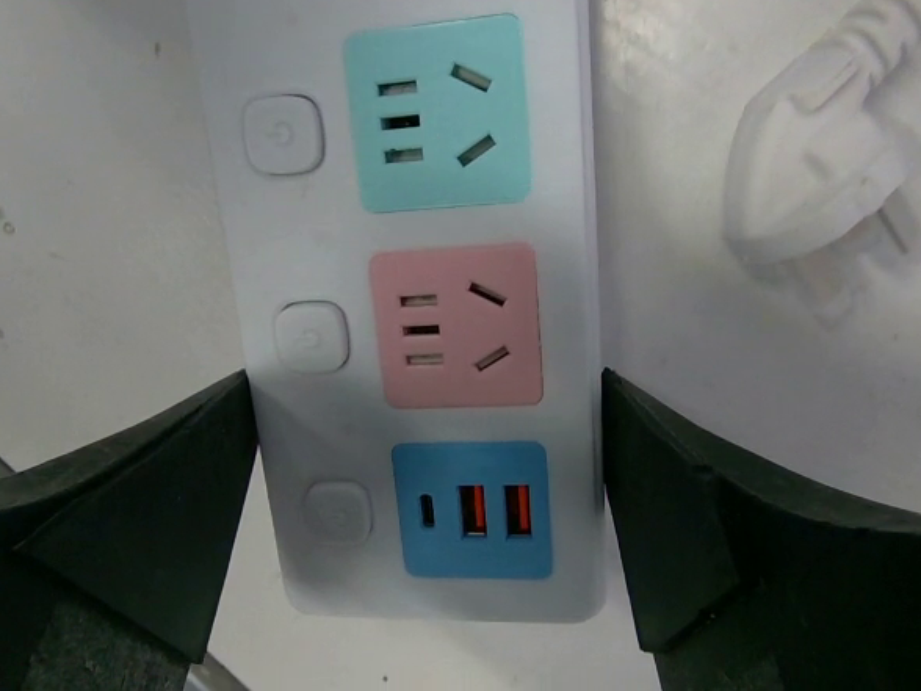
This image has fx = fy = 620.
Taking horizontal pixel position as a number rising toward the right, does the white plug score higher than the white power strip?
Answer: yes
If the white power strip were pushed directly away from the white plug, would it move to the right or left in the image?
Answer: left
